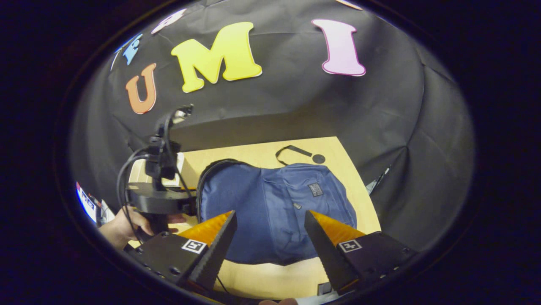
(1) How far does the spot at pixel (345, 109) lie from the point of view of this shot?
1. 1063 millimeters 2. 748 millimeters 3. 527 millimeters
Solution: 3
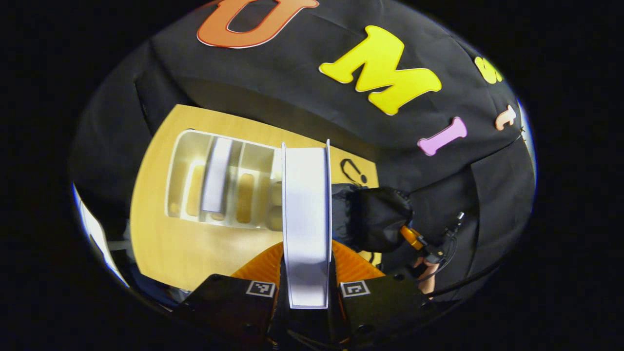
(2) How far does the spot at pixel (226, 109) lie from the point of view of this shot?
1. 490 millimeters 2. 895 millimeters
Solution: 1
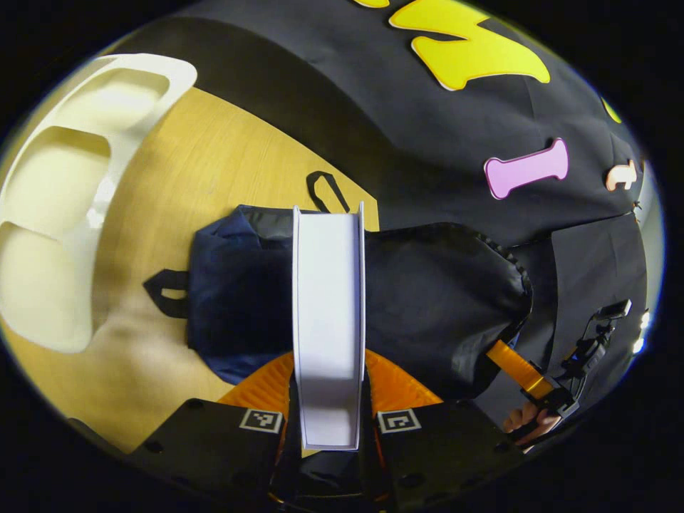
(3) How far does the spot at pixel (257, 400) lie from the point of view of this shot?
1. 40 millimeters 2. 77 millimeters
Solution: 2
